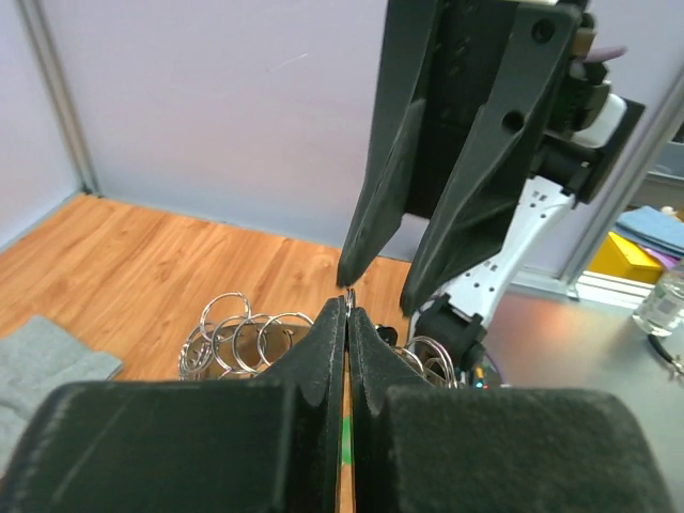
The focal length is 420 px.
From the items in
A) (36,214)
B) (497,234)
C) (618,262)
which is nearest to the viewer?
(497,234)

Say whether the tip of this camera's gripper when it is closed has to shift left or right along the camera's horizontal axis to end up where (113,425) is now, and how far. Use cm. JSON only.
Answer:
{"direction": "left", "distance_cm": 1.8}

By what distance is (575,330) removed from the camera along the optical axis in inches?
28.56

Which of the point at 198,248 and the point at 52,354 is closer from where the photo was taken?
the point at 52,354

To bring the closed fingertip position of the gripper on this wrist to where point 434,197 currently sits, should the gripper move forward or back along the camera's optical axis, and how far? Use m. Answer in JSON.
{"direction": "forward", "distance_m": 0.062}

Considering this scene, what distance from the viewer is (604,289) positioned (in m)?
0.82

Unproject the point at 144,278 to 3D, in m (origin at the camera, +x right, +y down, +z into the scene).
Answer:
(-0.346, 0.031, 0.704)

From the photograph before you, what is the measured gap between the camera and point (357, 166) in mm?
777

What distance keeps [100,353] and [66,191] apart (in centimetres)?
47.3

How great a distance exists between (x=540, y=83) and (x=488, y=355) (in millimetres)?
569

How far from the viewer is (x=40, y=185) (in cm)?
79.3

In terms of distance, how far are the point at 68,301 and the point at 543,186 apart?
0.71 m

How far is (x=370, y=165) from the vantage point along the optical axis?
0.17 meters

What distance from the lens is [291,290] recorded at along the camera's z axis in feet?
2.37

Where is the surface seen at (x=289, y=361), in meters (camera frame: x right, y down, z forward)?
(-0.013, 0.022, 0.091)

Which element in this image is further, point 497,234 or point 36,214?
point 36,214

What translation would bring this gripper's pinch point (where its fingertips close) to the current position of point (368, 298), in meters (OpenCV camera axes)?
(0.035, 0.048, 0.579)

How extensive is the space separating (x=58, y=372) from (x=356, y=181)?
1.825 ft

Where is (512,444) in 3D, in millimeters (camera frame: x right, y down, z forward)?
(13, 14, 32)

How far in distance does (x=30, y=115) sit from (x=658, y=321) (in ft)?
3.84

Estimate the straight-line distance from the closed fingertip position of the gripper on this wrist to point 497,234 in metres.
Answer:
0.09

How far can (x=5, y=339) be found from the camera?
568 millimetres

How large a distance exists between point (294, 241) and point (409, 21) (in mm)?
676

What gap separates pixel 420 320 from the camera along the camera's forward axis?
0.53m

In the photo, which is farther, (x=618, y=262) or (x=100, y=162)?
(x=618, y=262)

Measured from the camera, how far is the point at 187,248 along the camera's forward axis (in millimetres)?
773

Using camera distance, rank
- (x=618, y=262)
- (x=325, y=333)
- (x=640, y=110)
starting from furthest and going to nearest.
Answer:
(x=618, y=262) → (x=640, y=110) → (x=325, y=333)
